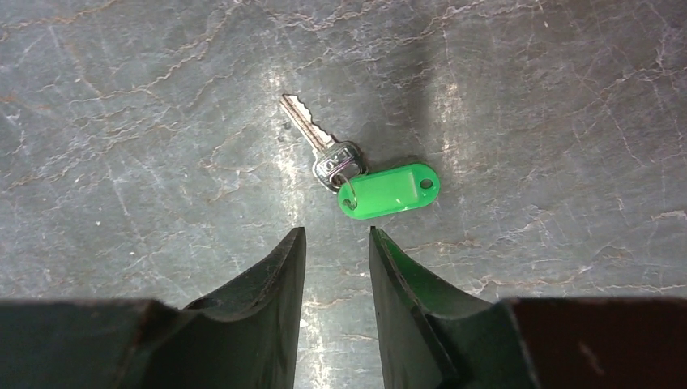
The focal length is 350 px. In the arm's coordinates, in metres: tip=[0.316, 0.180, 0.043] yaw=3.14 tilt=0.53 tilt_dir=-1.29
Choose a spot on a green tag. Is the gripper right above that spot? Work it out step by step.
Green tag: pixel (399, 190)
Where the gripper would land: (346, 210)
Error right in the picture ≈ 0.025 m
Error up in the picture ≈ 0.012 m
Picture right, in the arm's axes = (cos(yaw), sin(yaw)) = (cos(3.14), sin(3.14)) = (-1.000, 0.002)
Picture up, in the arm's axes = (-sin(yaw), cos(yaw)) = (-0.002, -1.000)
Move = error right * picture right + error up * picture up = 0.025 * (-1.000, 0.002) + 0.012 * (-0.002, -1.000) = (-0.025, -0.012) m
Target = tip + move = (0.316, 0.180) + (-0.025, -0.012) = (0.291, 0.168) m
Length of the move = sqrt((-0.025)^2 + (-0.012)^2) = 0.028 m
Lined up (within 0.02 m)? 0.028 >= 0.02, so no
